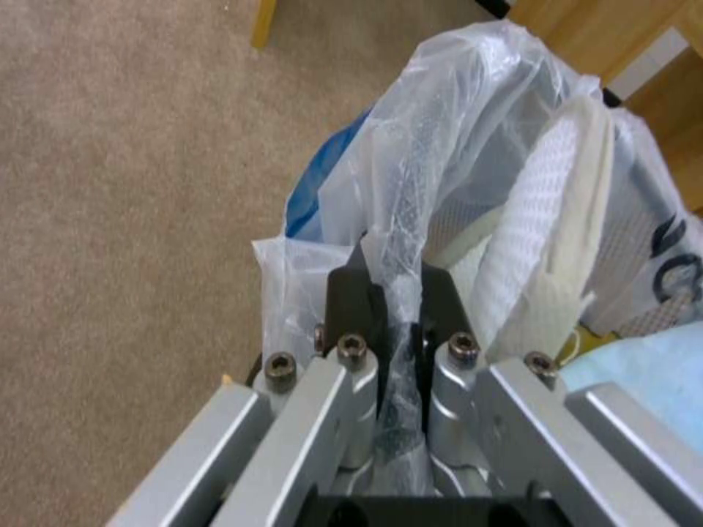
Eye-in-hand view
Prompt: Find the depth of the spot at (x=45, y=423). I need it in mm.
Response: 353 mm

Prompt: Find the depth of the spot at (x=38, y=29). I need it in mm.
Response: 478 mm

Prompt: Find the depth of the spot at (x=48, y=274). I need it in mm.
Response: 396 mm

Prompt: Find the depth of the spot at (x=404, y=110). I need it in mm.
Response: 121 mm

Prompt: Find the depth of the spot at (x=180, y=36). I need it in mm.
Response: 587 mm

